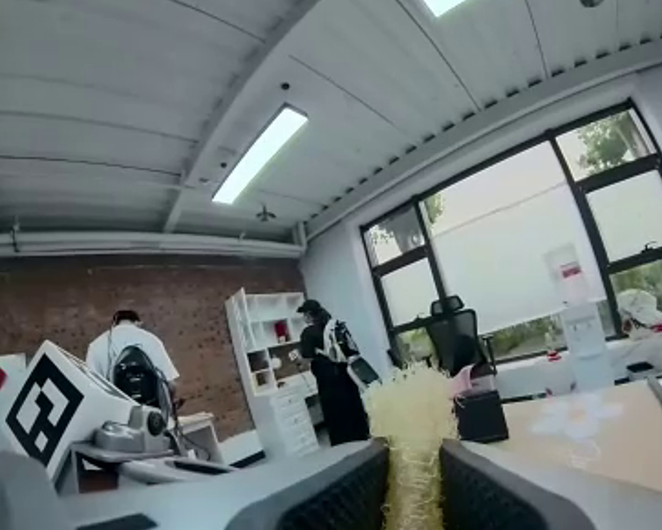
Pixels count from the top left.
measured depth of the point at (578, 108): 1.91 metres.
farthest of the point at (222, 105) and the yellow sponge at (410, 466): The point at (222, 105).
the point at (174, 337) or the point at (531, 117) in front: The point at (531, 117).
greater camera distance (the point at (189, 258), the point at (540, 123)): The point at (189, 258).
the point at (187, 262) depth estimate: 3.58 metres.
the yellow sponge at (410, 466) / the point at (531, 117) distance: 3.27 metres.
